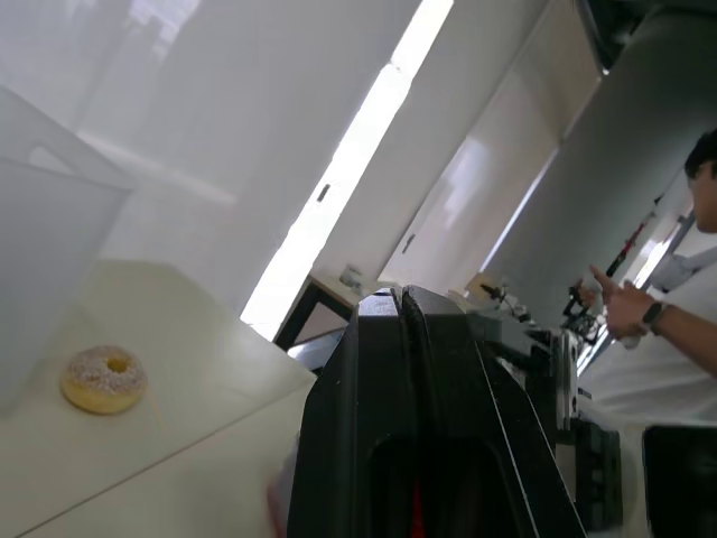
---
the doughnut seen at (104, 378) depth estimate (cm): 41.4
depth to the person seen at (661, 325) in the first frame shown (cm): 83.6
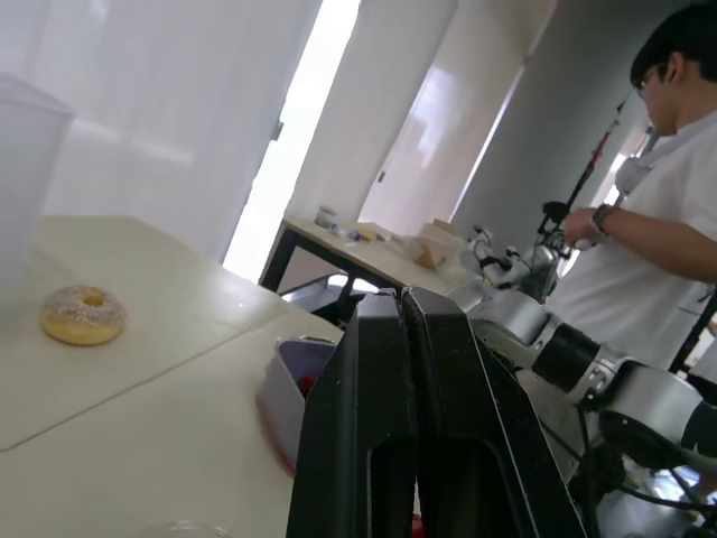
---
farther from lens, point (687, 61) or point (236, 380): point (687, 61)
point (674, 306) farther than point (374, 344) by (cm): 82.6
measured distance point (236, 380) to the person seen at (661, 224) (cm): 82.2
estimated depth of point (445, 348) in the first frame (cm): 6.8
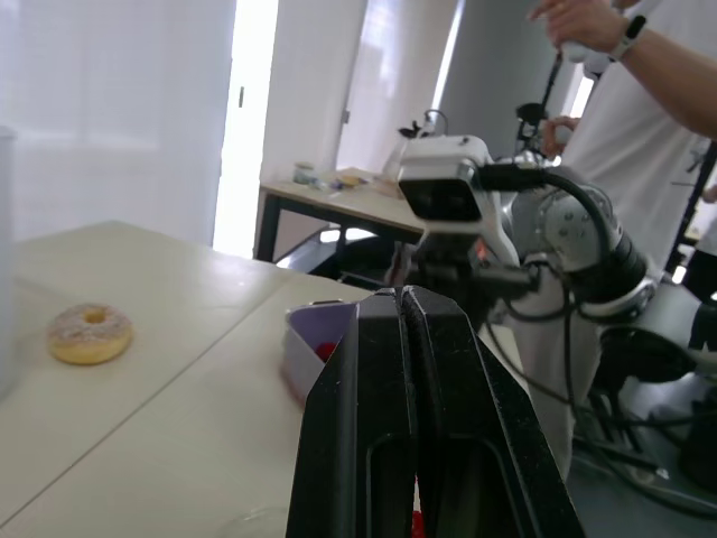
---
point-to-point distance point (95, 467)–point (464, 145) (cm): 34.4
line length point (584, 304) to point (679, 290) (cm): 7.3
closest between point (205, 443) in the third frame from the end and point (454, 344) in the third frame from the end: point (454, 344) in the third frame from the end
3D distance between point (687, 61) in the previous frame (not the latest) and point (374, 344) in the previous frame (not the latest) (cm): 114.2
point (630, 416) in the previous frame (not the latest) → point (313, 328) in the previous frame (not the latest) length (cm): 49.1
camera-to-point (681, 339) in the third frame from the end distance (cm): 82.1
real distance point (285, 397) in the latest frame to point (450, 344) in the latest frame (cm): 40.7
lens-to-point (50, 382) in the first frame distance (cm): 41.6
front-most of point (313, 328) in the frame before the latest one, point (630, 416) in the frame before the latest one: point (630, 416) in the frame before the latest one
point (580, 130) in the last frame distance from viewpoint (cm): 93.1
